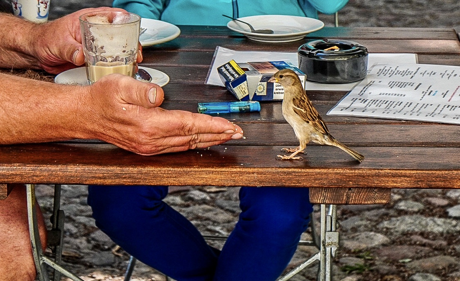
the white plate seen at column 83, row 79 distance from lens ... 118.0 cm
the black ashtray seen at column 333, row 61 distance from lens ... 121.5 cm
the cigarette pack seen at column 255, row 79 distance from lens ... 114.8 cm
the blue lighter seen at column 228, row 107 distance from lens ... 113.4 cm
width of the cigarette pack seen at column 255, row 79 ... 4.8 cm
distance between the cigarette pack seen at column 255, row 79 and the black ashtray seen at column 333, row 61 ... 12.8 cm
